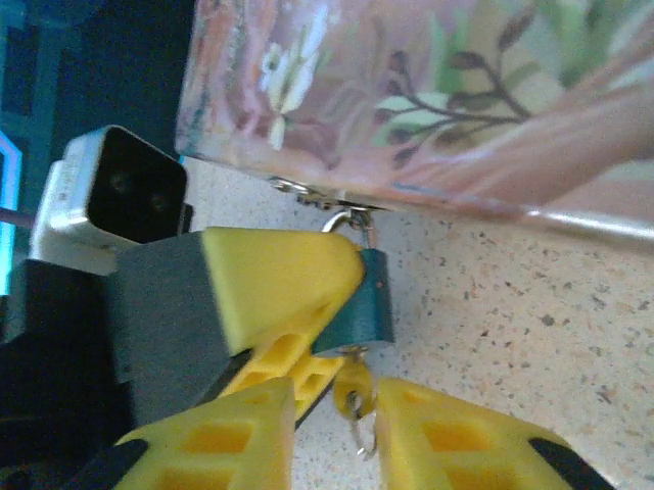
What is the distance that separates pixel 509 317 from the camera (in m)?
0.133

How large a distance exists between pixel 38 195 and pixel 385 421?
66.9 centimetres

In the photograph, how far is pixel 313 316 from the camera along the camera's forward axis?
0.097 meters

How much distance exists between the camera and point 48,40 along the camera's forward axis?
54.1 centimetres

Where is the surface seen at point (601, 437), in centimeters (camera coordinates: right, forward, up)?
(7.4, 10.7, -5.1)

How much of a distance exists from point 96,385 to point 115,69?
2.029ft

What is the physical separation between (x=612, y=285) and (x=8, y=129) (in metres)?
0.697

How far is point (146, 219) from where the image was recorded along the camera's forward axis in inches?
6.20

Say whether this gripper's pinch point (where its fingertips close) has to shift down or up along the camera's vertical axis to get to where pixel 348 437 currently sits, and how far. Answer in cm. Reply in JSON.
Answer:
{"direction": "down", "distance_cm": 5.9}

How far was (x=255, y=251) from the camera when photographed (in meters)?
0.099

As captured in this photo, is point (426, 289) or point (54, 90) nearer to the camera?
point (426, 289)

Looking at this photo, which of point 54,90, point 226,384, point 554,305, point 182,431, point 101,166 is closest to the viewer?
point 182,431

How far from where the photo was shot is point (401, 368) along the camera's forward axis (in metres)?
0.172

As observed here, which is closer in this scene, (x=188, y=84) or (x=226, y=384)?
(x=226, y=384)

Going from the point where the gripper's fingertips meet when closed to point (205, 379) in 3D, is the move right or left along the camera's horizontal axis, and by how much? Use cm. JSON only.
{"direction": "left", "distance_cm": 2.8}

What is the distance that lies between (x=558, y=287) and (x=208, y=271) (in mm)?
102

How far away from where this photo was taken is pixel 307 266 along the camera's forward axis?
0.326 ft

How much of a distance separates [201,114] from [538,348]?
0.483ft

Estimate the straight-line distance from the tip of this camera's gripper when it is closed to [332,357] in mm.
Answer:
17

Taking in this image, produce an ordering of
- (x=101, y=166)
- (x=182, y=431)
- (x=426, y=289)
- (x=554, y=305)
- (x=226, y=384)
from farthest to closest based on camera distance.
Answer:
1. (x=426, y=289)
2. (x=101, y=166)
3. (x=554, y=305)
4. (x=226, y=384)
5. (x=182, y=431)

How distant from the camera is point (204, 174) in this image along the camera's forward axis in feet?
1.570

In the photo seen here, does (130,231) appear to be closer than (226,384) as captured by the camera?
No

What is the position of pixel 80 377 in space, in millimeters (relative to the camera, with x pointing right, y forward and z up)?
(-69, 110, -36)

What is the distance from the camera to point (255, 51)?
0.123 meters

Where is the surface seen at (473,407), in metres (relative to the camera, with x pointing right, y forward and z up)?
(0.027, 0.074, -0.030)

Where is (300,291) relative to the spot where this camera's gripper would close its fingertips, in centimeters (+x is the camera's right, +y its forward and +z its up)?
(-0.8, 0.2, 2.5)

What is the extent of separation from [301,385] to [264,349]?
3.4 centimetres
